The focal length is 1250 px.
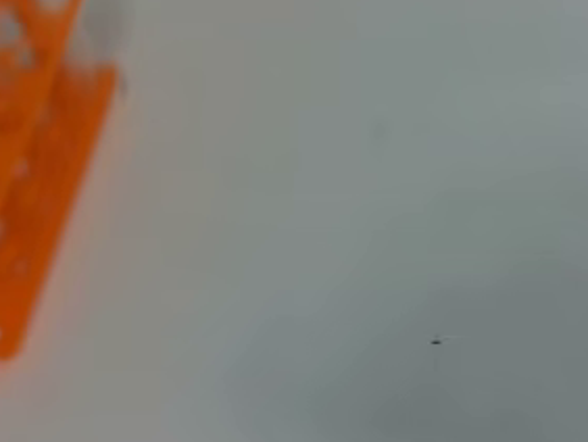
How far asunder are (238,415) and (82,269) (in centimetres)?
10.4

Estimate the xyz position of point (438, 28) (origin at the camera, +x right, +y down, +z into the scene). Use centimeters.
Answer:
(6.8, -9.1, 59.2)

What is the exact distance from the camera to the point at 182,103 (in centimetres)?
58.4

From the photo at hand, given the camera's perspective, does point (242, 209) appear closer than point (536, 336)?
No

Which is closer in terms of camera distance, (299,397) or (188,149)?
(299,397)

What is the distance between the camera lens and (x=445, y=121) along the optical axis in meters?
0.547

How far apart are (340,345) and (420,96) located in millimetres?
141

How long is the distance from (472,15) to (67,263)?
221 millimetres

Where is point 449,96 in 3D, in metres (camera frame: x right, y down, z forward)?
(0.069, -0.055, 0.557)

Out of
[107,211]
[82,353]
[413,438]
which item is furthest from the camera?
[107,211]

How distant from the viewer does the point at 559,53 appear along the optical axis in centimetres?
56.6

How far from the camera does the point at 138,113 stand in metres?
0.584

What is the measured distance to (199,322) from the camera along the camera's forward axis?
0.491 metres

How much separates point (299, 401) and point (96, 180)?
0.514ft

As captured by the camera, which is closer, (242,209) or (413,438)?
(413,438)

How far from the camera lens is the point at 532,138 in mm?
530

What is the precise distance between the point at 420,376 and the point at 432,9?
0.715 ft

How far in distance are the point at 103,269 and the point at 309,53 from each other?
0.150 meters

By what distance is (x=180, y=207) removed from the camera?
0.538 meters

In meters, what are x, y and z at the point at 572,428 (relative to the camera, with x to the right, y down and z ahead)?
(0.096, 0.072, 0.427)

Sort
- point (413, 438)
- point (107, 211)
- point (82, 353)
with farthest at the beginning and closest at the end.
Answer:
point (107, 211) → point (82, 353) → point (413, 438)

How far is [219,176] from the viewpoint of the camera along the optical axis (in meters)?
0.547

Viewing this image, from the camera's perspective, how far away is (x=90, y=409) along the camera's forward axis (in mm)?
471
